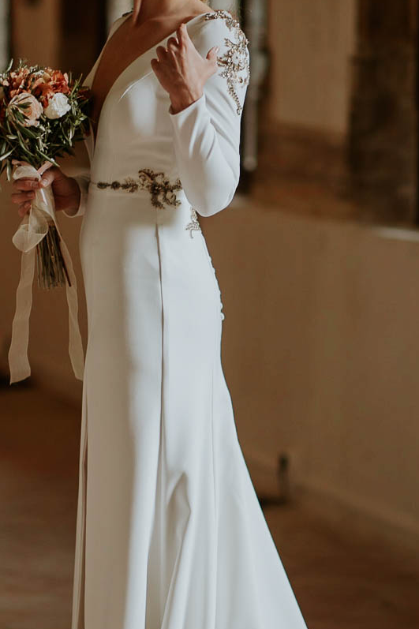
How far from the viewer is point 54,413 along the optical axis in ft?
29.3

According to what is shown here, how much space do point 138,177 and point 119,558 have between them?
77 centimetres

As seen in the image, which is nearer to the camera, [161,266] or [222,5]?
[161,266]

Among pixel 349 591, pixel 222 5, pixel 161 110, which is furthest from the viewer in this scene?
pixel 222 5

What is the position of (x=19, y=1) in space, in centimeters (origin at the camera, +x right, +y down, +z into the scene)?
(-108, -177, 1018)

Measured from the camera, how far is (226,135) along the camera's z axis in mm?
3579

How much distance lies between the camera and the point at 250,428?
7387 mm

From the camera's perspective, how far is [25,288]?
3901 mm

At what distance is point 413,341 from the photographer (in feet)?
20.1

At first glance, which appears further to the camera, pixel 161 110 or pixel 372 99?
pixel 372 99

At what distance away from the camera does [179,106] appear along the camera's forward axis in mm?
3499

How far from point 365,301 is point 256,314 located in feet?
2.95

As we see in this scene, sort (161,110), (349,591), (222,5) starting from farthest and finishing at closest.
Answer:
(222,5)
(349,591)
(161,110)

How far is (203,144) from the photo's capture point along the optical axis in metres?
3.50

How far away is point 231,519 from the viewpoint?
12.2ft

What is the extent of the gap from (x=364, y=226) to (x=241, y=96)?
2.87m

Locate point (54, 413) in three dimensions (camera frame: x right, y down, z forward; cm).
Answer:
(-76, 49, 895)

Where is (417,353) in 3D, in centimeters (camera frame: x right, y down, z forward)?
(70, 13, 610)

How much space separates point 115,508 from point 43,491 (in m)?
3.63

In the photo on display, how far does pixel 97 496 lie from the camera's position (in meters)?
3.73

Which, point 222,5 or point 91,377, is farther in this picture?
point 222,5

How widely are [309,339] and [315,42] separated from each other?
1121mm

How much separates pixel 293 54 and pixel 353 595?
7.42 ft
